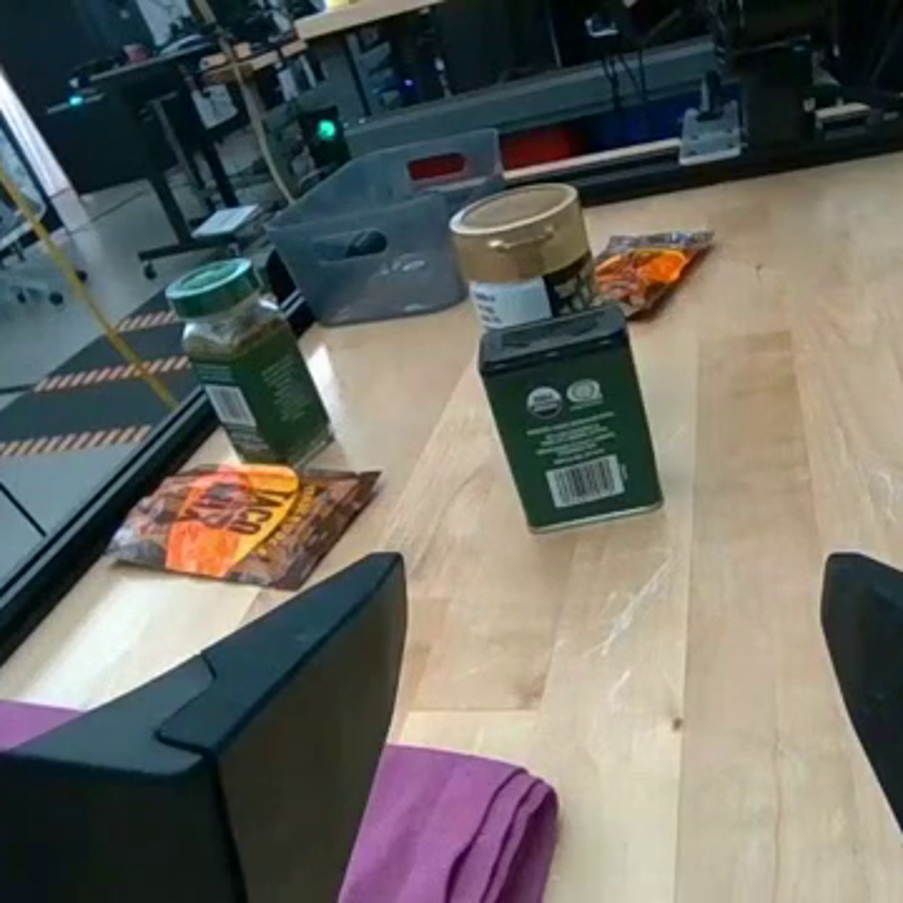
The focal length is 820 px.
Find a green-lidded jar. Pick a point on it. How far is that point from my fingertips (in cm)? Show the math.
Where the fingertips would meet: pixel (611, 601), depth ≈ 11.0 cm
Green-lidded jar: pixel (242, 349), depth ≈ 40.6 cm
Ahead = object depth − fingertip depth = 40.6 − 11.0 = 29.6 cm
Right of the fingertips ≈ -15.7 cm
Down from the fingertips ≈ -7.4 cm
Straight-line distance = √(ahead² + right² + down²) = √(29.6² + (-15.7)² + (-7.4)²) = 34.3 cm
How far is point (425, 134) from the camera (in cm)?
235.4
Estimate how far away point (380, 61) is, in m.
2.50
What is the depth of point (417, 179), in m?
0.74
